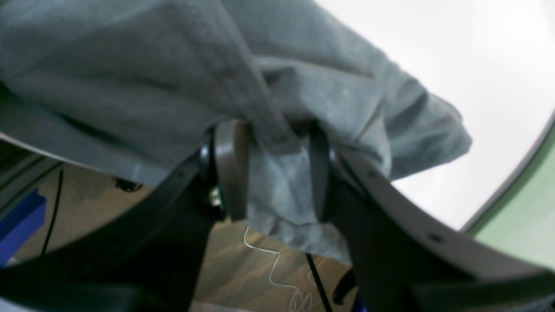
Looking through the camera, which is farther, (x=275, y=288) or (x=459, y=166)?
(x=275, y=288)

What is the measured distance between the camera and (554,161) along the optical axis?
20.5 centimetres

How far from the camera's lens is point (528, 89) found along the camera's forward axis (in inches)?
6.76

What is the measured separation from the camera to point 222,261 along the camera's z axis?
1063mm

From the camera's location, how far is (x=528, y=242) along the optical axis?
0.819 feet

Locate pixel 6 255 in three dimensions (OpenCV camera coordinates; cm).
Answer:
(-30.0, 11.0, 25.5)

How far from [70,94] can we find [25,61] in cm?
1.9

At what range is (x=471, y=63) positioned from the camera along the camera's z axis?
0.511 ft

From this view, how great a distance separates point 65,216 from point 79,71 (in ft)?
3.674

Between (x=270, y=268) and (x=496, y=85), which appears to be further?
(x=270, y=268)

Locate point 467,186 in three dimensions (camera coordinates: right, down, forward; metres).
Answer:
(0.162, 0.026, 0.202)

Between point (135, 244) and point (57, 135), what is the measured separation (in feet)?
0.354

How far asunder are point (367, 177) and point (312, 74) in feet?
0.168

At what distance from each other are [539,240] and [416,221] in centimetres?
32.7

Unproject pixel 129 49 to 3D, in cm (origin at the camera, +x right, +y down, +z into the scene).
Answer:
(-6.1, -4.4, 9.6)

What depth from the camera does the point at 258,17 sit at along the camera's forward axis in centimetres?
10.4

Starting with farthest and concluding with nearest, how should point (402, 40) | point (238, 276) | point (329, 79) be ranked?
point (238, 276), point (402, 40), point (329, 79)

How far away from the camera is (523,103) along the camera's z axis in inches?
6.93

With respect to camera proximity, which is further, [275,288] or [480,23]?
[275,288]

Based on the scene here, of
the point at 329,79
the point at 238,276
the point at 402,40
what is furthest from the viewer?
the point at 238,276

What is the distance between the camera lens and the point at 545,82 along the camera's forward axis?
172mm

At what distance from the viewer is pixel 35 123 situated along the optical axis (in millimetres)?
116
